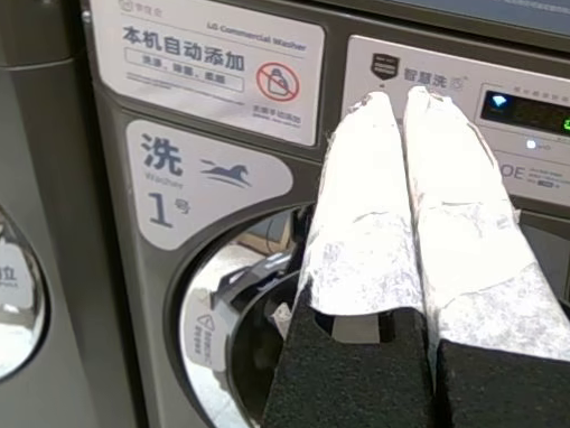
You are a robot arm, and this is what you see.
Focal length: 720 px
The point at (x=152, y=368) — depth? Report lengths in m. Approximately 0.876m
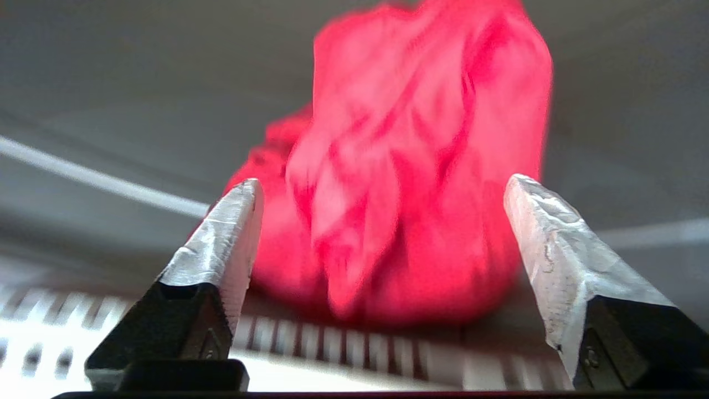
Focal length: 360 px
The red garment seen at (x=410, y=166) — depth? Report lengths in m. Approximately 0.151m
